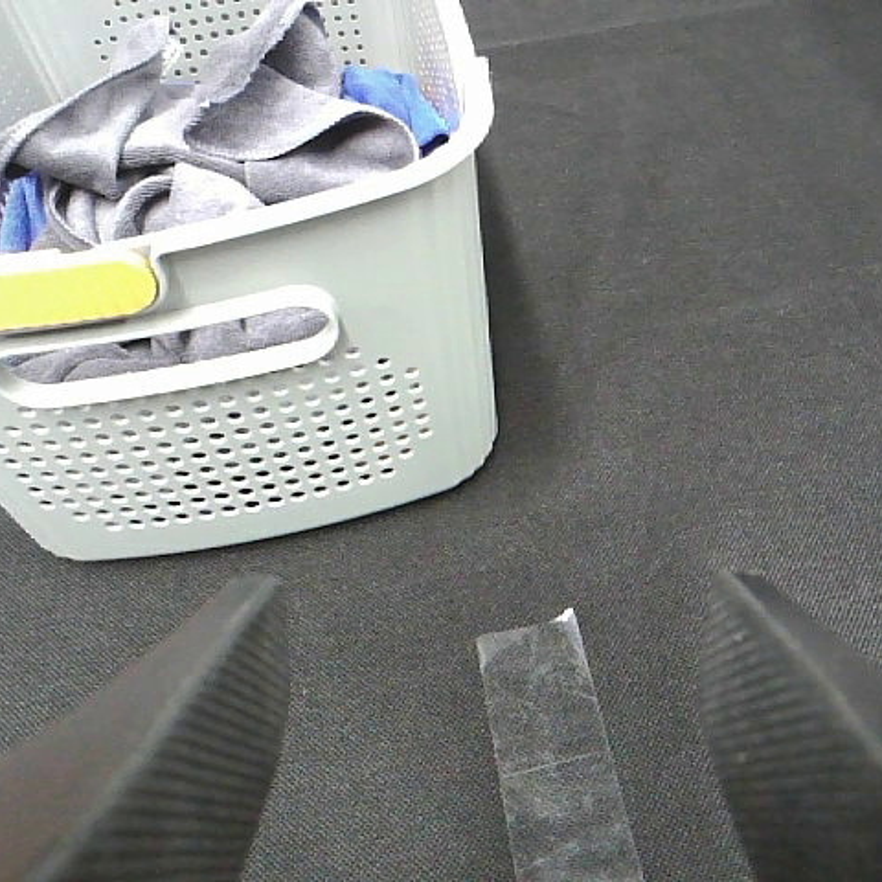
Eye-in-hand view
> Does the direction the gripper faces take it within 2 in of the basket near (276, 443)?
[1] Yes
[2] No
[2] No
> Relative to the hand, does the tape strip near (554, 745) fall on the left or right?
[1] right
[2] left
[1] right
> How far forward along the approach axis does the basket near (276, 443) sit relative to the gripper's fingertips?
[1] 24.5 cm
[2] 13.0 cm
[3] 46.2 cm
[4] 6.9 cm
[1] 24.5 cm
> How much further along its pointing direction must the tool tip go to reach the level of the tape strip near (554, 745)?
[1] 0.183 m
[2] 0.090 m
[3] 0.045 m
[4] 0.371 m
[1] 0.183 m
